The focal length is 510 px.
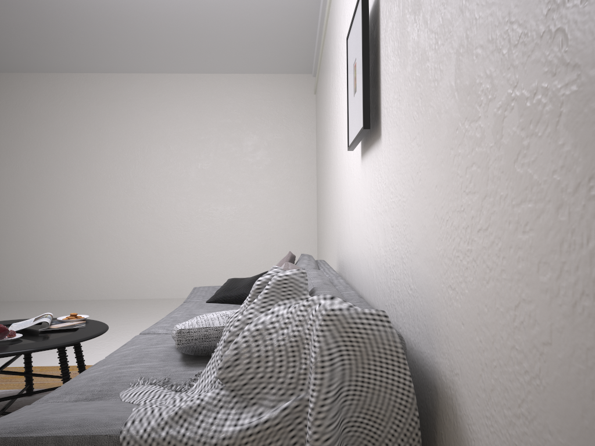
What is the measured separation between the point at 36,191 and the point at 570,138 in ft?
25.8

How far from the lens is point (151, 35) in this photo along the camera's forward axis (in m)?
5.93

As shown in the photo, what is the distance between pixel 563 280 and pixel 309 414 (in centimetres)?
66

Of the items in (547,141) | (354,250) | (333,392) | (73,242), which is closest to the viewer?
(547,141)

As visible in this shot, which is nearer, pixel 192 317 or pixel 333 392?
pixel 333 392

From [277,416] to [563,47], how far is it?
92 cm

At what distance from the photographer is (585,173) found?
616 mm

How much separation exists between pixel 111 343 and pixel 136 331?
53 cm

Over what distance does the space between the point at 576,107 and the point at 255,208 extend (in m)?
6.87

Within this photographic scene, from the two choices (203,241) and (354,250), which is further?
(203,241)

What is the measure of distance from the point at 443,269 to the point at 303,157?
635 cm

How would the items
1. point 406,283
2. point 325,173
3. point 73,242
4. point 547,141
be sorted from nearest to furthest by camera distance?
point 547,141, point 406,283, point 325,173, point 73,242

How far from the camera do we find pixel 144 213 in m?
7.32

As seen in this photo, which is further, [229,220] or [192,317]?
[229,220]

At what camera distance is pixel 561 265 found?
67 centimetres

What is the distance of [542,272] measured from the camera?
2.38 feet

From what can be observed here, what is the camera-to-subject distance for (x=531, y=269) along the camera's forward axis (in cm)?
76

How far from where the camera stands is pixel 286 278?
1.45m

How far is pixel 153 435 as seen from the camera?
115 centimetres

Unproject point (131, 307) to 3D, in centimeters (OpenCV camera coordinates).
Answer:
(-236, 106, 649)

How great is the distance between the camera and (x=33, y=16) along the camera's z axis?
5371mm

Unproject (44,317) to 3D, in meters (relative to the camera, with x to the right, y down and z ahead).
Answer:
(-1.48, 0.51, 2.78)

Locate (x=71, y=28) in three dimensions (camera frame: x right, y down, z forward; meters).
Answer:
(-2.72, -2.16, 5.69)
